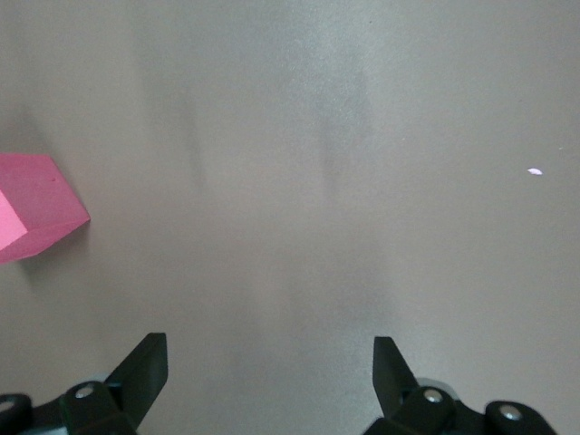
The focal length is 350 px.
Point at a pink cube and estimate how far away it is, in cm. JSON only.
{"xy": [32, 217], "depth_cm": 23.0}
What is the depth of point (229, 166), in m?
0.263
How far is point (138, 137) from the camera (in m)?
0.266
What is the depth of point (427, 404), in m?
0.100
